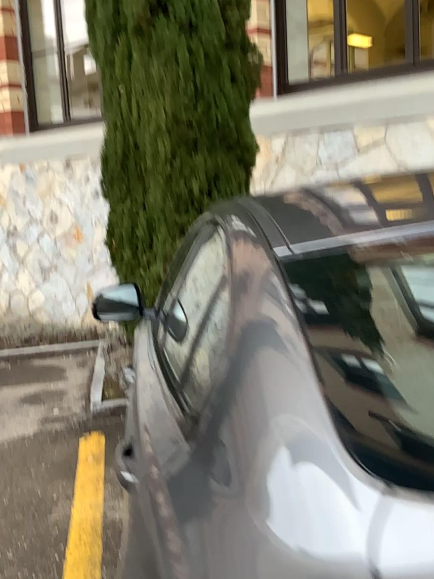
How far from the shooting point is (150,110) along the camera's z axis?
16.3 ft

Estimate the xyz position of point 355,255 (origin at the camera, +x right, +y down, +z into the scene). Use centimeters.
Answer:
(22, -6, 132)

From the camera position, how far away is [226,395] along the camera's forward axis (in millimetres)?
1193

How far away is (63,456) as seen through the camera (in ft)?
14.2

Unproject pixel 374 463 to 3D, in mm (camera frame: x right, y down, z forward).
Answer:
(169, 187, 871)

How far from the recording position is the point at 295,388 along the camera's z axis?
1046 mm

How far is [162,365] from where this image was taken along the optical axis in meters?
1.74

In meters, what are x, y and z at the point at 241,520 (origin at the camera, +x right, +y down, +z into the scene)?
(0.03, 0.28, 0.96)

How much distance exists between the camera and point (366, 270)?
127 cm

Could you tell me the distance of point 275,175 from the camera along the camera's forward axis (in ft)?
6.01

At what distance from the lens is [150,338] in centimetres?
201

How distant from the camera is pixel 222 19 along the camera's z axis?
487 cm

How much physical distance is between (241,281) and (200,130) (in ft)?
11.8
